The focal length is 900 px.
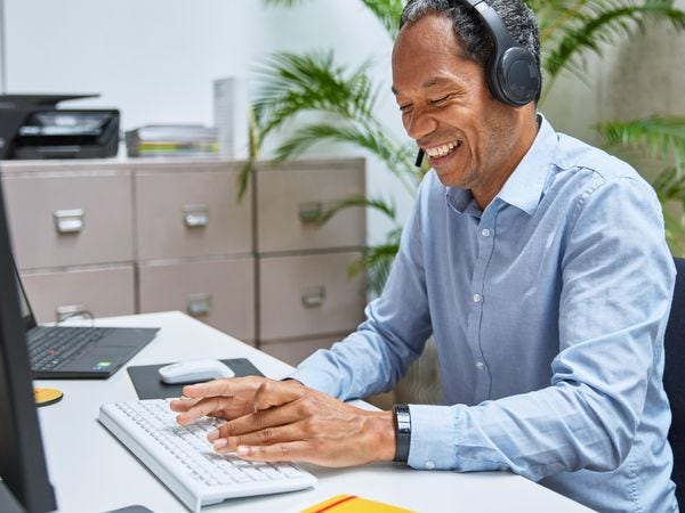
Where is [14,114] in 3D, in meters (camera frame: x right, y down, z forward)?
(-1.02, -0.44, 2.81)

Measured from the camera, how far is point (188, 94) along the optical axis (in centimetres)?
350

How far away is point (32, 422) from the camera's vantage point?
684mm

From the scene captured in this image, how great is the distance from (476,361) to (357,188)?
6.71 ft

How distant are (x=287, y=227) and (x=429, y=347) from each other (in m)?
0.67

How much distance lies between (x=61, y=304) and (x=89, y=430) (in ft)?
5.76

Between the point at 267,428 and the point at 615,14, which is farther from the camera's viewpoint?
the point at 615,14

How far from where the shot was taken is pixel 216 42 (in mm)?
3542

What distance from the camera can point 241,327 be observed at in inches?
127

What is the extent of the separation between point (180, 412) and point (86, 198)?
1854 mm

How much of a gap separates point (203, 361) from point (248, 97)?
208 cm

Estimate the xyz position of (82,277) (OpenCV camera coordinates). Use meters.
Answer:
(-0.83, 0.07, 2.91)

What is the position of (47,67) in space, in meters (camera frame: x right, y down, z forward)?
(-1.05, -0.67, 3.22)

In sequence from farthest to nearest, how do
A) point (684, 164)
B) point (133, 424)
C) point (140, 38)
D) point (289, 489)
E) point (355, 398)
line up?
point (140, 38), point (684, 164), point (355, 398), point (133, 424), point (289, 489)

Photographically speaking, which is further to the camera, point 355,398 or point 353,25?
point 353,25

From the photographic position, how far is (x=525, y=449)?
106cm

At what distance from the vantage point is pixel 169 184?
3.04 m

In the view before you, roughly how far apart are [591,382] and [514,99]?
44 cm

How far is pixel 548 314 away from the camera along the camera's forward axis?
1286 mm

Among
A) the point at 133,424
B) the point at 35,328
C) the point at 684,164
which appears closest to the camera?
the point at 133,424

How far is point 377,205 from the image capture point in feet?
10.6

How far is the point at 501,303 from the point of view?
1.33 meters

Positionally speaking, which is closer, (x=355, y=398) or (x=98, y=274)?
(x=355, y=398)
